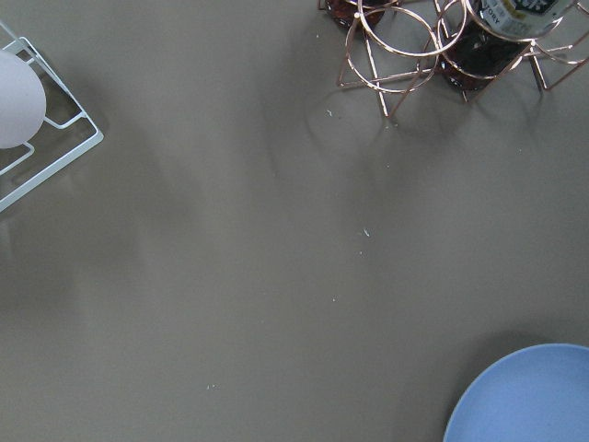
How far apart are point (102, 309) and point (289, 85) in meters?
0.28

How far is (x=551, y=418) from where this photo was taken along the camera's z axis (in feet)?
1.28

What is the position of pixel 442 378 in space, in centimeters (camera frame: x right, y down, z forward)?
(13.6, 14.3, 39.4)

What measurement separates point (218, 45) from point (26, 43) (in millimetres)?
192

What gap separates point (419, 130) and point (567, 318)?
23.2 cm

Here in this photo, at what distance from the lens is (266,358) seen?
38.9 centimetres

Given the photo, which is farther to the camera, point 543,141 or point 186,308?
point 543,141

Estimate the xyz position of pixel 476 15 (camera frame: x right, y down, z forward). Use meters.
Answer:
(0.144, -0.166, 0.339)

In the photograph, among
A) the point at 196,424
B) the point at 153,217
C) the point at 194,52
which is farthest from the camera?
the point at 194,52

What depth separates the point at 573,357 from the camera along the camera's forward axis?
0.39 m

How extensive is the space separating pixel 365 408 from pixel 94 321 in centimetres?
25.7

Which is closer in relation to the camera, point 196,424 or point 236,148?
point 196,424

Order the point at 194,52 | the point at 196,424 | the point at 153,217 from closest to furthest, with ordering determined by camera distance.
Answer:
the point at 196,424 < the point at 153,217 < the point at 194,52

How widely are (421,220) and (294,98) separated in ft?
0.58

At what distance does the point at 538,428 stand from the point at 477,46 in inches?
13.64

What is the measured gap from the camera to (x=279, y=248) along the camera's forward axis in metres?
0.41

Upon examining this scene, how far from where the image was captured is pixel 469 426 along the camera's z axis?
0.38 meters

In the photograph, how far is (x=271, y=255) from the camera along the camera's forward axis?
16.03 inches

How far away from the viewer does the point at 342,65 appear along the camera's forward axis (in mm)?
427

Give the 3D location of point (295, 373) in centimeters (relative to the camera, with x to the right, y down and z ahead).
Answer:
(0.1, 13.6, 38.8)

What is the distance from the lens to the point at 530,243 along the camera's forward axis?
423 millimetres

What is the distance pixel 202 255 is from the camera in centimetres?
40.3
